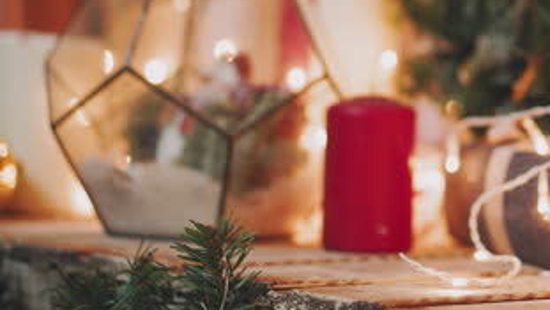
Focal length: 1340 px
further back: the white pillar candle @ column 356, row 13 or the glass geometric terrarium @ column 191, row 98 = the white pillar candle
the red pillar candle @ column 368, row 176 distance from the glass geometric terrarium @ column 191, row 98 = 13.6 cm
gripper opening for the red pillar candle @ column 368, row 176 = 5.7 cm
the red pillar candle @ column 368, row 176 observed depth = 89.7 cm
the red pillar candle @ column 368, row 176 end-to-end length = 10.2 cm
